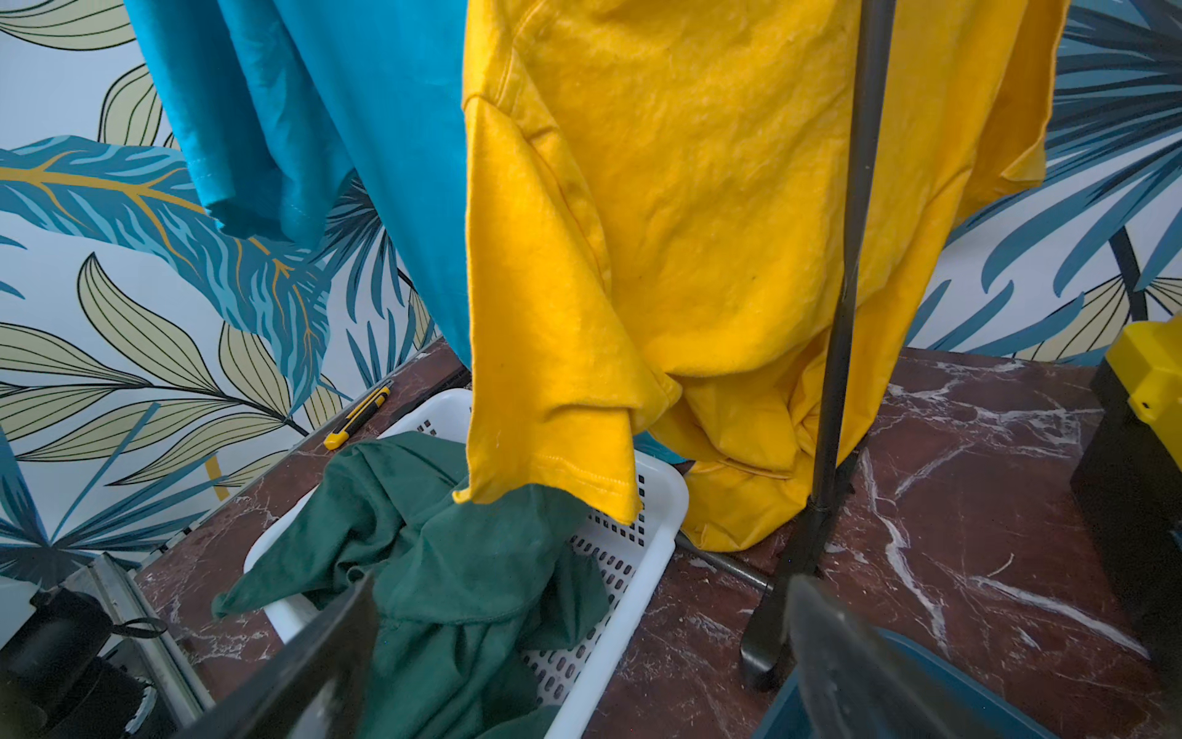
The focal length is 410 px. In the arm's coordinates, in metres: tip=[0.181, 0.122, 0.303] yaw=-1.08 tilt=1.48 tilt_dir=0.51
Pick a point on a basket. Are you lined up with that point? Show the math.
Basket: at (597, 537)
Going straight down, the gripper lands: below the picture
Offset right in the picture ~ -0.036 m
Offset up in the picture ~ 0.217 m
Picture right, in the arm's axes = (cos(yaw), sin(yaw)) = (cos(-1.08), sin(-1.08)) = (0.471, -0.882)
Picture up, in the arm's axes = (-sin(yaw), cos(yaw)) = (0.882, 0.471)
Move = offset right * picture right + offset up * picture up = -0.036 * (0.471, -0.882) + 0.217 * (0.882, 0.471) = (0.174, 0.134) m
Target = tip + move = (0.181, 0.122) + (0.174, 0.134) = (0.355, 0.256) m
Distance to move = sqrt(0.174**2 + 0.134**2) = 0.220 m
Lined up (within 0.02 m)? 0.220 >= 0.02, so no
